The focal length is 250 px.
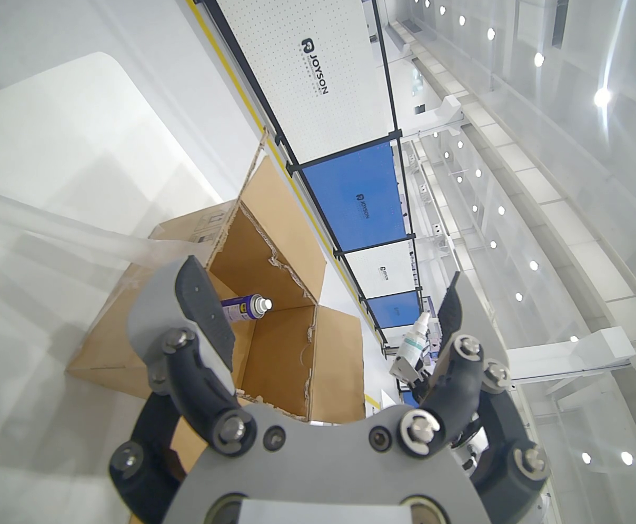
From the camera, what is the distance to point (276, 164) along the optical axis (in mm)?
2404

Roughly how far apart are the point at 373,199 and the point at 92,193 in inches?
112.16

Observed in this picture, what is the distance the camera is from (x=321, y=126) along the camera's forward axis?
7.526 ft

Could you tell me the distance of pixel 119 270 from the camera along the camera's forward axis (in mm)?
344

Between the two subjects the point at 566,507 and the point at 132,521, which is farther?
the point at 566,507

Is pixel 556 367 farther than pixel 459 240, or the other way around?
pixel 459 240

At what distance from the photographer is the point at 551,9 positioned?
3.30 metres

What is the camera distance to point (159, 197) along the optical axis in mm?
429

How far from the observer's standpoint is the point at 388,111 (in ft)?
7.15

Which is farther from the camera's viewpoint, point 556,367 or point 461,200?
point 461,200

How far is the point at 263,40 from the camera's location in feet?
5.93

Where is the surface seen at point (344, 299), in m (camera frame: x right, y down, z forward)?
(0.409, 0.562, 3.806)

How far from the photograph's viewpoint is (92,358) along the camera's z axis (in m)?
0.26

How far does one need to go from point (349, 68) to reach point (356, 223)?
169.9 centimetres

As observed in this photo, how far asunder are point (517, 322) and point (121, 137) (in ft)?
23.64

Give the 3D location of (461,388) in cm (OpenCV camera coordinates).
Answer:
(4.1, 3.6, 6.8)

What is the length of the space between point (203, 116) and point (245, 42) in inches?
32.40

